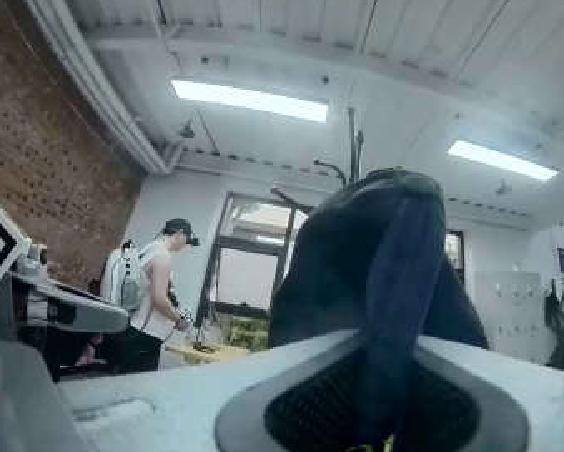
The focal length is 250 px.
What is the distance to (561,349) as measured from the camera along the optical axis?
189.9cm

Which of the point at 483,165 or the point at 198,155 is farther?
the point at 198,155

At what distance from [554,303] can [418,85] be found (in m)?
3.865

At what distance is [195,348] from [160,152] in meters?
2.542

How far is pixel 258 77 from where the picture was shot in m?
1.985

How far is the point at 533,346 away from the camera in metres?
1.931

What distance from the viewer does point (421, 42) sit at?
1.208 m

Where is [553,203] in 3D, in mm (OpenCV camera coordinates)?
(3825, -275, 2189)

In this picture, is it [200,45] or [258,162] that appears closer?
[200,45]

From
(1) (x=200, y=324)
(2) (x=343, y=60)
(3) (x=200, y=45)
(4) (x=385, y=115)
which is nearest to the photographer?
(2) (x=343, y=60)

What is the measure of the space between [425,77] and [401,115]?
520 millimetres

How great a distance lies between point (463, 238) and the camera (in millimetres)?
3037

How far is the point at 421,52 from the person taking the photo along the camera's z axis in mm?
1274

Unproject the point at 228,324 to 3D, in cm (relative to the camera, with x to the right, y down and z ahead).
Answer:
(-72.3, 125.1, 331.1)

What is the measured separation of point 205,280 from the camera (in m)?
3.408

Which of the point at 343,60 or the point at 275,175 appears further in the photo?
the point at 275,175

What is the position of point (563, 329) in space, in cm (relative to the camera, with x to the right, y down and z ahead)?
(381.3, 170.0, 196.2)

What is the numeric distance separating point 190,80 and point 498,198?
380.9 centimetres

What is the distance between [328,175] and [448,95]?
1.993 m

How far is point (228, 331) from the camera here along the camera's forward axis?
328.7cm

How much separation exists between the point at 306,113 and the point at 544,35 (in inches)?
68.95

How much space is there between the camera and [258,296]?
337.2cm

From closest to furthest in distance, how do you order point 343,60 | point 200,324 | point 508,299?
point 343,60 < point 508,299 < point 200,324
